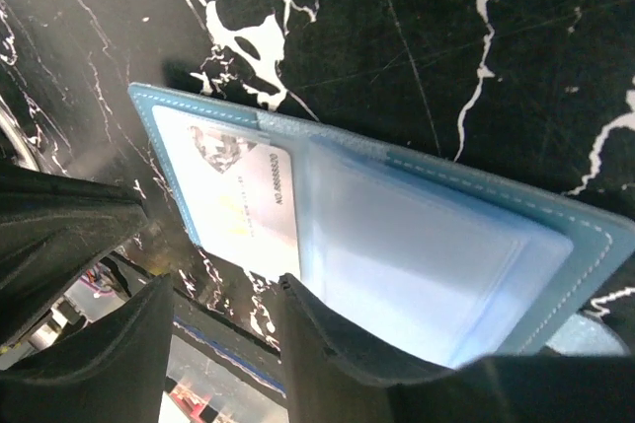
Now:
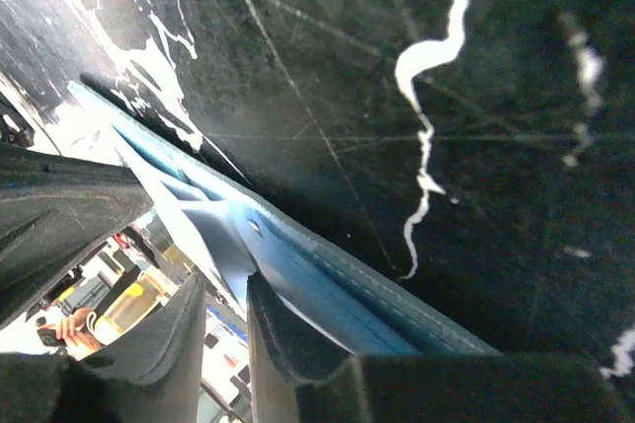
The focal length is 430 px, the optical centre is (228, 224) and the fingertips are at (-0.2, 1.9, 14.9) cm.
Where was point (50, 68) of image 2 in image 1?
[109, 70]
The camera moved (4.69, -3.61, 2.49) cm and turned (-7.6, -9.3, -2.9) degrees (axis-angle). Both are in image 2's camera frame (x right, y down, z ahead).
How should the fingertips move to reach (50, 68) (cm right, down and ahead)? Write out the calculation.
Same point in image 1: (109, 70)
Lens distortion: small
Without the rotation = (109, 70) rotated by (7.6, 9.3, 2.9) degrees = (186, 4)
Parallax in x = 186 − 50 = 136 px
Pixels from centre = 186 − 228 = -42 px
Depth = (focal length × move right − pixels from centre × move ahead) / parallax = (430 × 4.69 − (-42) × 2.49) / 136 = (2016.7 − (-104.58)) / 136 = 2121.28 / 136 = 15.6 cm
Right of the camera = (x − centre x) × depth / focal length = (50 − 228) × 15.6 / 430 = -6.5 cm
Down from the camera = (y − centre y) × depth / focal length = (68 − 224) × 15.6 / 430 = -5.7 cm
From the fingertips = (right, down, depth) − fingertips = (-6.5, -5.7, 15.6) − (-0.2, 1.9, 14.9) = (-6.3, -7.6, 0.7) cm
Is that point where the fingertips would close? no
